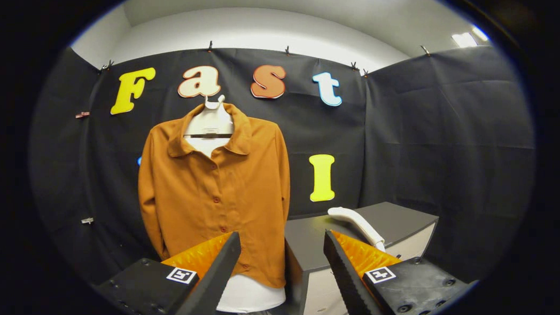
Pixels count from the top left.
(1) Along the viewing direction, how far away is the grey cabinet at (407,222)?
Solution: I'd say 0.44 metres.
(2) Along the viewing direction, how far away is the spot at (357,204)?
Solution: I'd say 1.10 metres.
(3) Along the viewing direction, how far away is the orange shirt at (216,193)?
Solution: I'd say 0.41 metres.
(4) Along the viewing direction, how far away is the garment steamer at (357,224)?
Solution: I'd say 0.45 metres.
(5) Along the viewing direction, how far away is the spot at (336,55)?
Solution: I'd say 1.13 metres.
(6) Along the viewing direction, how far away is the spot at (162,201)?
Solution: I'd say 0.36 metres.
